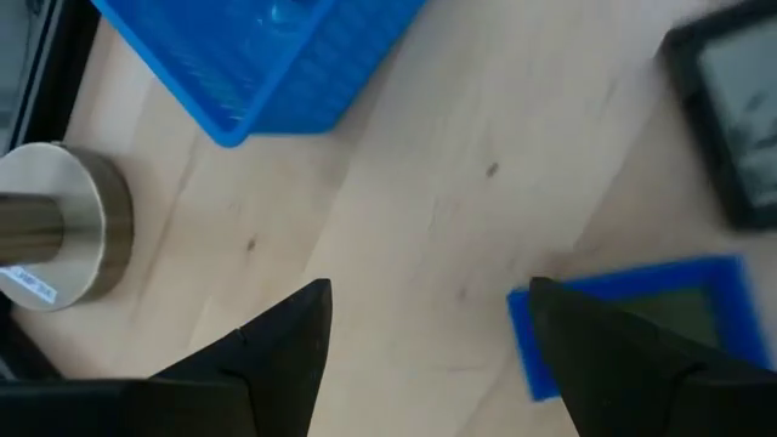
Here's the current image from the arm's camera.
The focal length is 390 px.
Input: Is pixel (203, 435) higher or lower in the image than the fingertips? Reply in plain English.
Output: In the image, pixel (203, 435) appears lower than the fingertips.
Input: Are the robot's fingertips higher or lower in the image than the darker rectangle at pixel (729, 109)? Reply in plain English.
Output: In the image, the robot's fingertips appear lower than the darker rectangle at pixel (729, 109).
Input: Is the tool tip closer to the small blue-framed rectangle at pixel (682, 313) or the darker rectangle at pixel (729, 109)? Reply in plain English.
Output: Nearer: the small blue-framed rectangle
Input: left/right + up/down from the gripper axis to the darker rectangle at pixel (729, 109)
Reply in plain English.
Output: Shift 3.6 inches to the right and 1.9 inches up.
